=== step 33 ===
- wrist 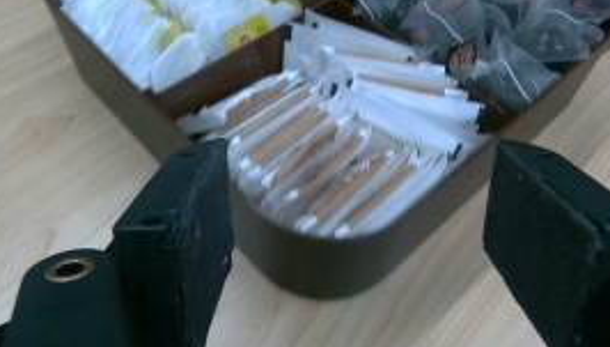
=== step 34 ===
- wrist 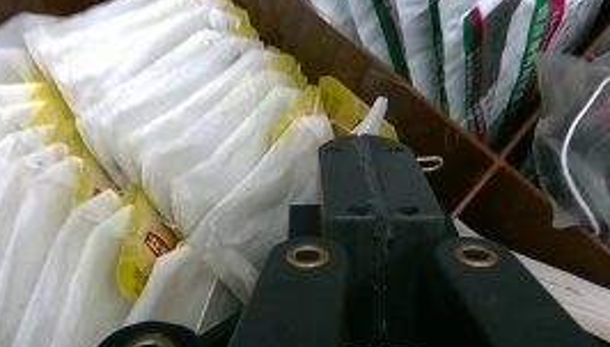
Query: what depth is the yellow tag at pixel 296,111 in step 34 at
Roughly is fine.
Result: Roughly 15 cm.
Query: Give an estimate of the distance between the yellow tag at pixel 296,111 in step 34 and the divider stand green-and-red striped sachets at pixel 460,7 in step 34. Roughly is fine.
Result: Around 5 cm, point to point.
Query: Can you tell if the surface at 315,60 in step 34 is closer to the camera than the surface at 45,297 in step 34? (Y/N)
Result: N
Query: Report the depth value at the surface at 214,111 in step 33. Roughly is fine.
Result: It's roughly 23 cm from the lens.
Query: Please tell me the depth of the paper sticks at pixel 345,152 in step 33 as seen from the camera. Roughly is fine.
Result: 22 cm from the camera.
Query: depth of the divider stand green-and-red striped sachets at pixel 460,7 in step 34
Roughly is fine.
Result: The divider stand green-and-red striped sachets at pixel 460,7 in step 34 sits about 14 cm away.
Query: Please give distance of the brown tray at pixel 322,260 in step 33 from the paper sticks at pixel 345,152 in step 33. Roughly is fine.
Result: I'd say 5 cm.
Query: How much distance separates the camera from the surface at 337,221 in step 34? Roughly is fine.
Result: 9 cm from the camera.
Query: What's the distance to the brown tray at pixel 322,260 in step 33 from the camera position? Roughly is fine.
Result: The depth is 20 cm.
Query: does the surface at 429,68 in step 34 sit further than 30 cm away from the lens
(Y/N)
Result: N
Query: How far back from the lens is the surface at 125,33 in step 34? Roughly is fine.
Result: It's 15 cm away.
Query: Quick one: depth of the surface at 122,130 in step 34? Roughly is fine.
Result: 13 cm, roughly.
